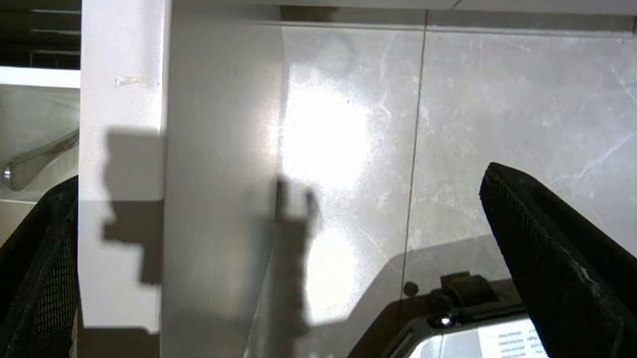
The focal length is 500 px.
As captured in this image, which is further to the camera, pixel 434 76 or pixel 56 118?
pixel 434 76

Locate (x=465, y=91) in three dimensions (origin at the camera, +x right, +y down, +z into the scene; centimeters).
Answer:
(23.9, -14.3, 88.8)

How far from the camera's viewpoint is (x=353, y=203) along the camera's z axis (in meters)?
0.878

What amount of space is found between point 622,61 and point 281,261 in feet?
2.116

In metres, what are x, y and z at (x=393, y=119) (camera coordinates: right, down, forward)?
(0.120, -0.098, 0.877)

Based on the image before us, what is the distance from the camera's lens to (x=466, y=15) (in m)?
0.873

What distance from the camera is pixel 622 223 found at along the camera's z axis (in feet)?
2.978

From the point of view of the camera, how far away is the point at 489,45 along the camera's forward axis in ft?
2.922

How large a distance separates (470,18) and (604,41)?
21.9 centimetres

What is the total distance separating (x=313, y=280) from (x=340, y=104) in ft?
1.011

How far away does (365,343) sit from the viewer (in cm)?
89.5

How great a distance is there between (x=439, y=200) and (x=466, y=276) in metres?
0.139

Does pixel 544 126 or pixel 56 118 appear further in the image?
pixel 544 126

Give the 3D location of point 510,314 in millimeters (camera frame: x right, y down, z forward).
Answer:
(238, 172, 655)

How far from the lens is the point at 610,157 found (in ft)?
2.958

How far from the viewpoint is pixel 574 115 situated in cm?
89.9

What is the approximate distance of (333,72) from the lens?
861 millimetres

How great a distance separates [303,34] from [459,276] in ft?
1.601

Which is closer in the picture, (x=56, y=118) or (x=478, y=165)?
(x=56, y=118)

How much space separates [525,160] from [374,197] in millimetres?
257

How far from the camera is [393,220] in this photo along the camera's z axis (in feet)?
2.906
